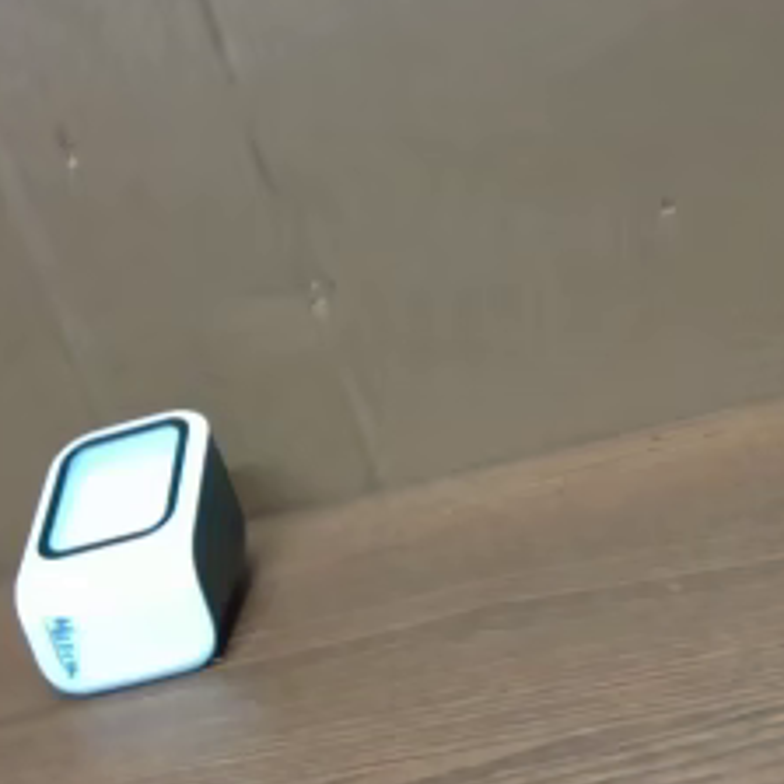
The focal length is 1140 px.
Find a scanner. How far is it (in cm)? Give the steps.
Position in the image: (134, 554)
Endpoints: (16, 582), (244, 525)
Apparent span = sqrt((244 - 16)**2 + (582 - 525)**2) = 235 px
Real span ~ 11.2 cm
Distance from the camera = focal length * real span / apparent span = 1140 * 11.2 / 235 = 54.3 cm
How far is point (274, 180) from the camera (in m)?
0.596
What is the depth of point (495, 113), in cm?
57.3
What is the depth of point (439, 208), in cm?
59.6
